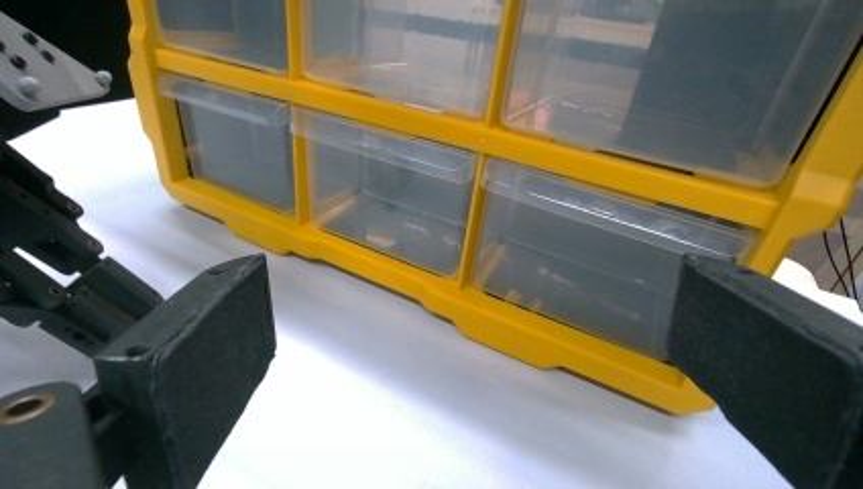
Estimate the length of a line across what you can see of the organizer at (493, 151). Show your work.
Real size ~ 37.1 cm
Edges: (192, 206), (843, 206)
Size in pixels = 843 - 192 = 651 px
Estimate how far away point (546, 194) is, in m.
0.202
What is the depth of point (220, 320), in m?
0.073
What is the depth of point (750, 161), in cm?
16.8
